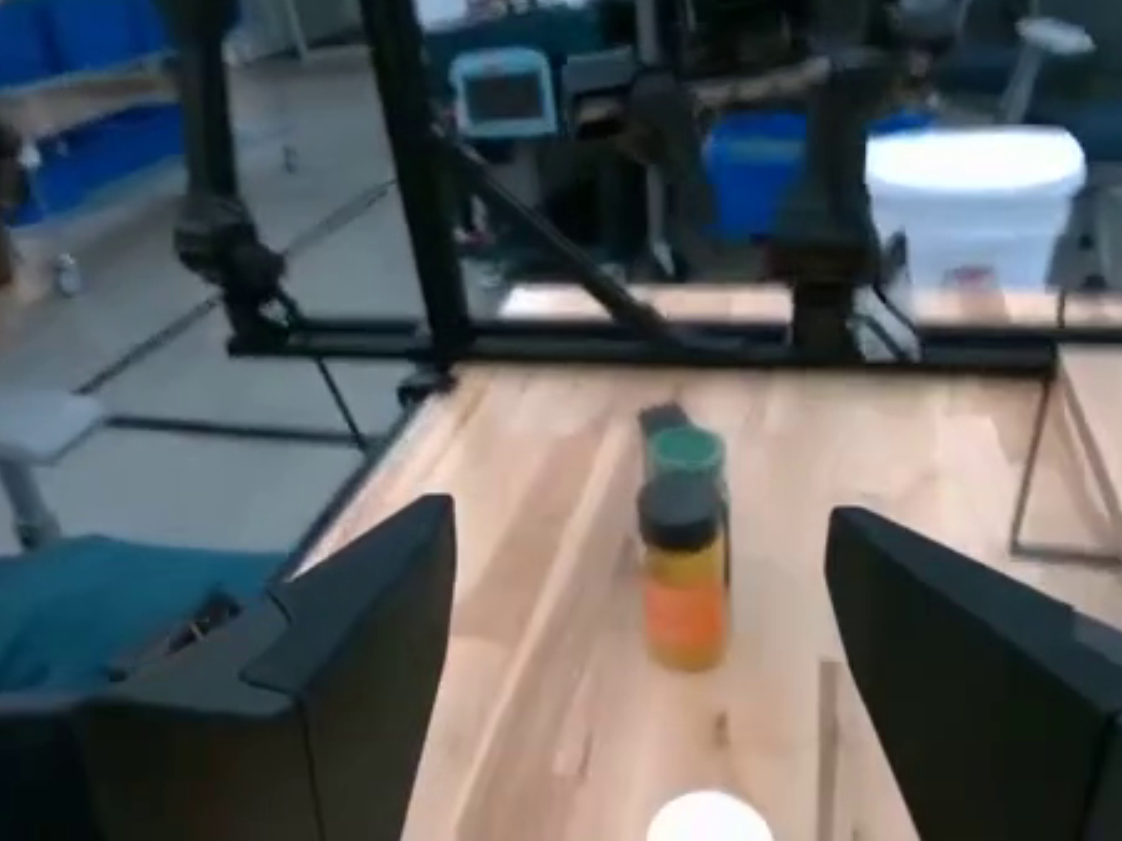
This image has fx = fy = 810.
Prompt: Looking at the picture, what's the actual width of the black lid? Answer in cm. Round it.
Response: 4 centimeters

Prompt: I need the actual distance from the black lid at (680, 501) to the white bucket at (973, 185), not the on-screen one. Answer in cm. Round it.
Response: 146 centimeters

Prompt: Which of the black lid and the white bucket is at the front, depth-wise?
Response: The black lid

